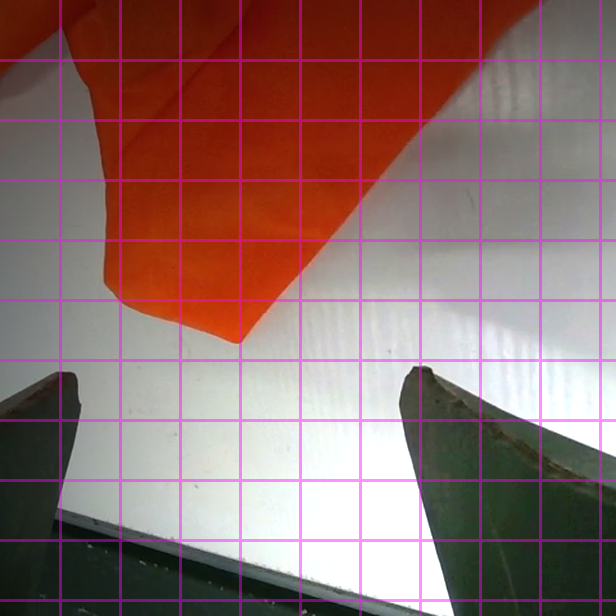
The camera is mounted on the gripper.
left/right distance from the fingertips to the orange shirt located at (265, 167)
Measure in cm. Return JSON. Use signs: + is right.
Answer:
{"right_cm": 0.8}
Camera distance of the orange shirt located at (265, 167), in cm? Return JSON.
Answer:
{"value_cm": 17.3}
